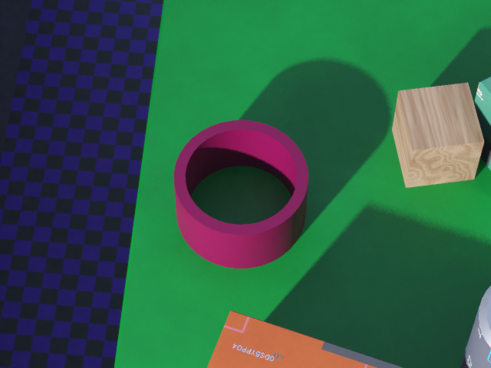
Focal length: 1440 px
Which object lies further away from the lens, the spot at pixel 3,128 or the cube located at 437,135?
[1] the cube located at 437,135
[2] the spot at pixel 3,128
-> 2
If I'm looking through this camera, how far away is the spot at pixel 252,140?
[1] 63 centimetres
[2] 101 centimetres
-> 2
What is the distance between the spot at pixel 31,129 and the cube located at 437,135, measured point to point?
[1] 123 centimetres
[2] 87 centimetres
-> 1
